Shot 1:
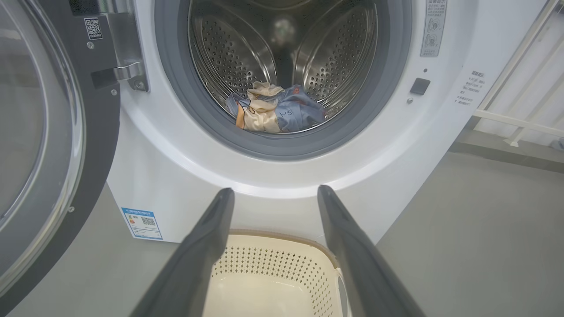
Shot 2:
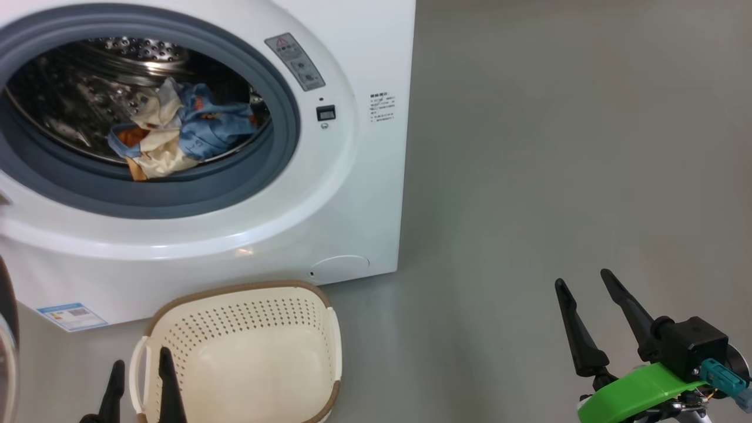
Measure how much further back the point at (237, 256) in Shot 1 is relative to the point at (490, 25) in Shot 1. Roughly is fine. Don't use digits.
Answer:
Two hundred thirty-four millimetres
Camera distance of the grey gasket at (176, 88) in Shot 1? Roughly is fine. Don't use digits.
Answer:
Three hundred eight millimetres
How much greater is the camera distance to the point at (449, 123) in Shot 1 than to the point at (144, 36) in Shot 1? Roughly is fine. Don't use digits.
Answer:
Fifty-four millimetres
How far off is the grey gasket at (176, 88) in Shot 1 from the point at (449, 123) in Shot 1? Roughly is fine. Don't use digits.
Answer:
Four hundred eleven millimetres
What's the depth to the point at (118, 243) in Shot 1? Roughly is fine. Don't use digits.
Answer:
Five hundred fifteen millimetres
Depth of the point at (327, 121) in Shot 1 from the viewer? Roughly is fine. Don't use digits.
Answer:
Four hundred one millimetres
